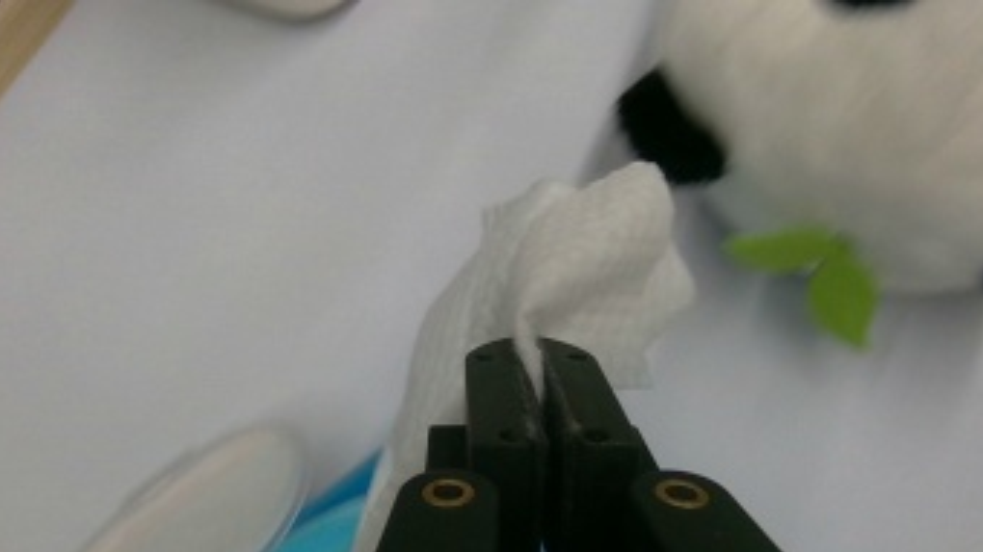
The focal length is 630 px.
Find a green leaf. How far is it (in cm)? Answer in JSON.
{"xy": [839, 284], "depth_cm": 17.9}
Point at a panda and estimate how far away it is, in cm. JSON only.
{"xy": [871, 119], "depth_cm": 14.7}
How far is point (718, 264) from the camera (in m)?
0.23
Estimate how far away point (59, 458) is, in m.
0.25
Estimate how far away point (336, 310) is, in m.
0.25
